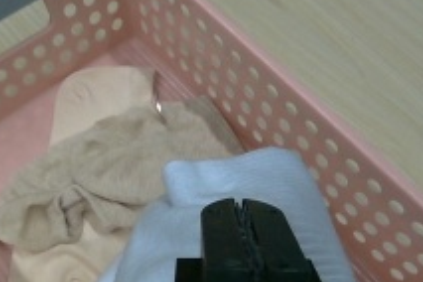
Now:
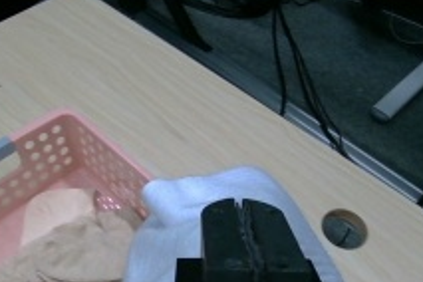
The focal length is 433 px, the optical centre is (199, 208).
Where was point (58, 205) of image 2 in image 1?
[103, 89]
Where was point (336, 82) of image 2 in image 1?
out of view
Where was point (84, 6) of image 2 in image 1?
out of view
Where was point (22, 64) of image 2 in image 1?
out of view
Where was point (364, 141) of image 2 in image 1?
out of view
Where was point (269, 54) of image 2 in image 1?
out of view
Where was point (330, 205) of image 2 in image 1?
out of view
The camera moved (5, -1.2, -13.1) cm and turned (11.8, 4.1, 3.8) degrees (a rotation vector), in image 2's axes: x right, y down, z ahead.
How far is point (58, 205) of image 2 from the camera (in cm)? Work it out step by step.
Match in image 1: (103, 89)
Lens distortion: small
Without the rotation = (103, 89) rotated by (-11.8, -4.1, -3.8) degrees = (69, 187)
Shift in y = 187 - 205 = -18 px
Pixels from centre = 187 - 208 = -21 px
Depth = (focal length * move down - pixels from centre * move ahead) / shift = (433 * (-1.2) - (-21) * (-13.1)) / (-18) = (-519.6 - 275.1) / (-18) = -794.7 / (-18) = 44.2 cm
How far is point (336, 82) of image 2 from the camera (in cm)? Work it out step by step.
Match in image 1: out of view, so can't triangulate
Depth: about 151.2 cm
